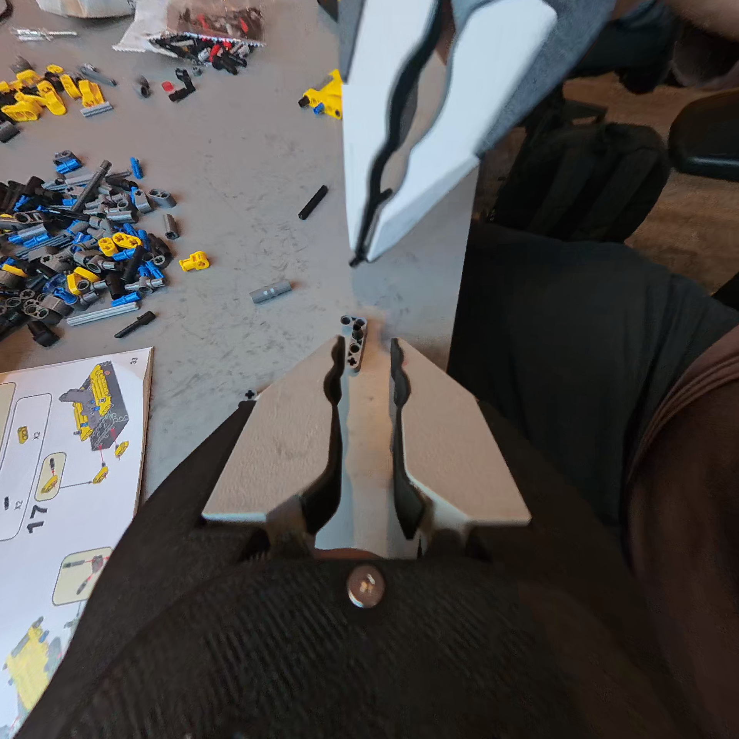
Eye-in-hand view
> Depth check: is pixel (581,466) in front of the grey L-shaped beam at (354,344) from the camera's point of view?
no
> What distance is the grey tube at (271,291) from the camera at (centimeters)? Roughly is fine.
Roughly 18 centimeters.
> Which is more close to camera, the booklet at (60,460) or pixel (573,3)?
That's pixel (573,3).
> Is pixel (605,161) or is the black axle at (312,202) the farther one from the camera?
Pixel (605,161) is further away.
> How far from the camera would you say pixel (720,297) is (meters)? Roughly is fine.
I'd estimate 0.37 meters.
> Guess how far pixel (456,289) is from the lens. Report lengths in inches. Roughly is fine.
About 7 inches from the camera.
